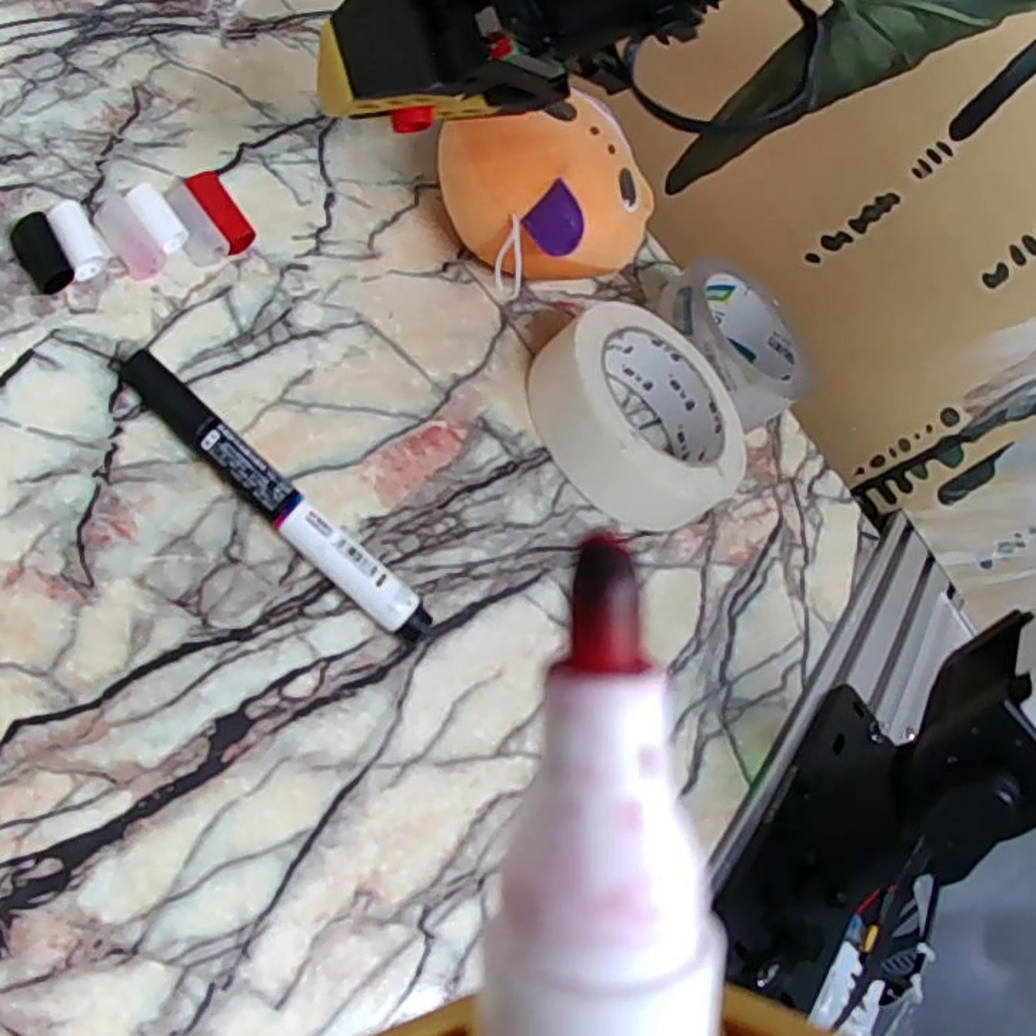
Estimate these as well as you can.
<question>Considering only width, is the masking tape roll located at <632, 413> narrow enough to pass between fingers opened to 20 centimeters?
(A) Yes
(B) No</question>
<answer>A</answer>
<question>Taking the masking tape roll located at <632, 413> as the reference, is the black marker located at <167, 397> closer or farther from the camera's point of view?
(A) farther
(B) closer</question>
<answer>B</answer>
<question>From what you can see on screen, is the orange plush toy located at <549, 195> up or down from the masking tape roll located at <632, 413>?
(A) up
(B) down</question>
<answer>A</answer>
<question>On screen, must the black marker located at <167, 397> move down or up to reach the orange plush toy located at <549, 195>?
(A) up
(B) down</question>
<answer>A</answer>
